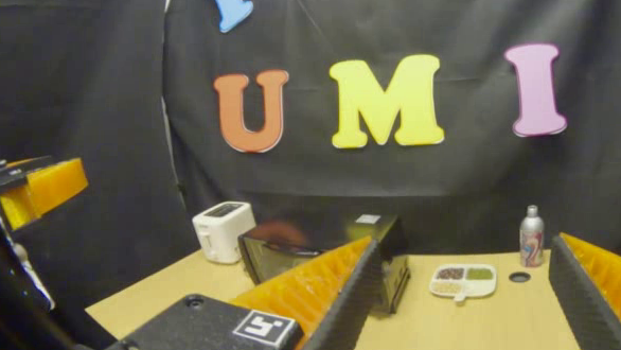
Depth-wise, the point at (x=341, y=81) or the point at (x=535, y=138): which comes first? Use a full sentence.

Between the point at (x=341, y=81) and the point at (x=535, y=138), the one that comes first in depth is the point at (x=535, y=138).

Which one is deeper in the image, the point at (x=233, y=6) or the point at (x=536, y=309)? Use a full sentence.

In terms of distance to the camera, between the point at (x=536, y=309) and the point at (x=233, y=6) the larger belongs to the point at (x=233, y=6).

which one is more distant the point at (x=459, y=162) or the point at (x=253, y=5)
Use a full sentence.

Of the point at (x=459, y=162) and the point at (x=253, y=5), the one with the larger depth is the point at (x=253, y=5).

If I'm looking through this camera, how far away is the point at (x=218, y=150) in centimetres? Use a full sentence.

Measured from the camera, the point at (x=218, y=150) is 116.9cm away.

Roughly how far is the point at (x=253, y=5) from the point at (x=341, y=81) in the actual scene in centimetres? Use a full sentence.

The actual distance between the point at (x=253, y=5) and the point at (x=341, y=81) is close to 46.0cm.

Give the 3D distance separating the point at (x=233, y=6) and the point at (x=459, y=162). Answer in centimetres. Use a full sentence.

Between the point at (x=233, y=6) and the point at (x=459, y=162), the distance is 97.7cm.

